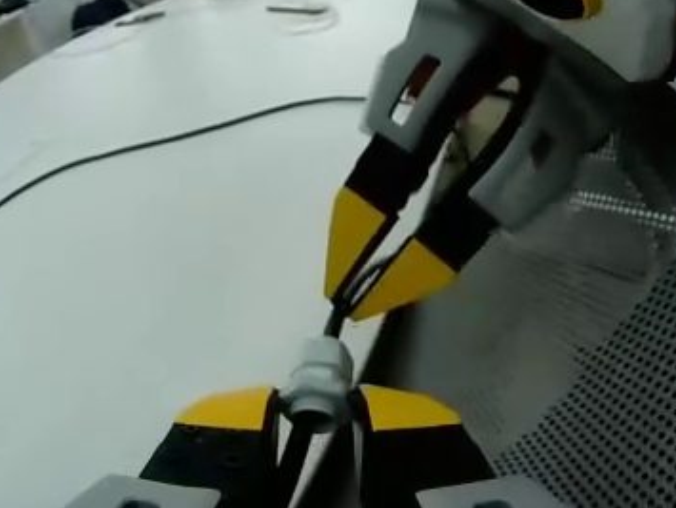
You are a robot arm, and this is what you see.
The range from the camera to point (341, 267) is 15.8 cm.
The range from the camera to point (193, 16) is 97.3 cm.
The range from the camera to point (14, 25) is 208.0 cm.
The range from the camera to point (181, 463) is 7.1 cm.
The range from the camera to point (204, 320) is 30.8 cm.
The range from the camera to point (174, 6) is 110.2 cm.
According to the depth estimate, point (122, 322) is 30.2 cm from the camera.
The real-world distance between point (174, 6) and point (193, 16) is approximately 23.7 cm.
